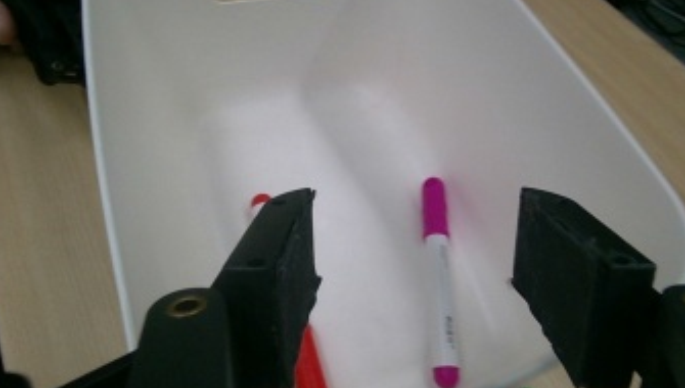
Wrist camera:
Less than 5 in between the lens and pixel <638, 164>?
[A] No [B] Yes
[A]
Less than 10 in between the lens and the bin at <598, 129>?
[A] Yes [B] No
[A]
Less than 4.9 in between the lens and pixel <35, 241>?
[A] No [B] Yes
[A]
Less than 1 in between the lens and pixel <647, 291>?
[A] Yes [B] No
[B]
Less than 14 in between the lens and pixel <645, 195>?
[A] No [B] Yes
[B]
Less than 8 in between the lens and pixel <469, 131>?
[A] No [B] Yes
[A]
